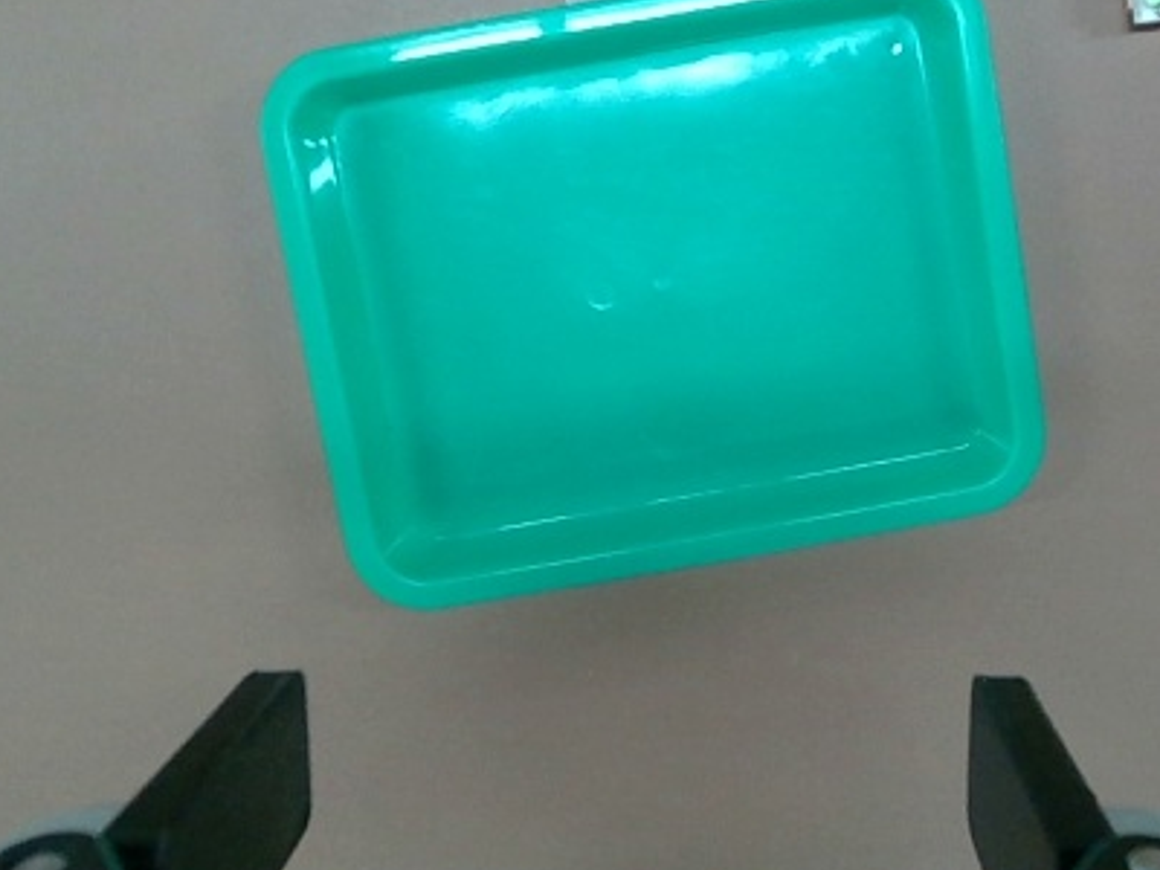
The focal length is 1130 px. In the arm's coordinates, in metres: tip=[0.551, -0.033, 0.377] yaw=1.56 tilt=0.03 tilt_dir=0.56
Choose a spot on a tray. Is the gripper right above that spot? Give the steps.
Tray: pixel (656, 265)
Going straight down, the gripper lands at: (679, 313)
Offset right in the image ≈ -0.010 m
Offset up in the image ≈ 0.023 m
Image right, in the arm's axes = (cos(yaw), sin(yaw)) = (cos(1.56), sin(1.56)) = (0.011, 1.000)
Image up, in the arm's axes = (-sin(yaw), cos(yaw)) = (-1.000, 0.011)
Move = offset right · image right + offset up · image up = -0.010 · (0.011, 1.000) + 0.023 · (-1.000, 0.011) = (-0.023, -0.010) m
Goal = tip + move = (0.551, -0.033) + (-0.023, -0.010) = (0.528, -0.043) m
Length of the move = √((-0.023)² + (-0.010)²) = 0.025 m
Lined up (within 0.02 m)? 0.025 ≥ 0.02, so no
